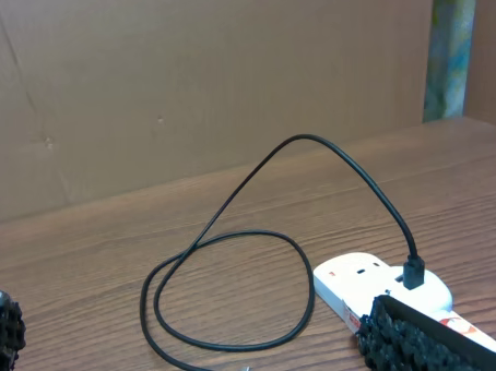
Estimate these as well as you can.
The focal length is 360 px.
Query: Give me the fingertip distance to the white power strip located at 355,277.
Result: Something like 262 mm.
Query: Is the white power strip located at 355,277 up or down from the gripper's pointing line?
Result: The gripper should go down.
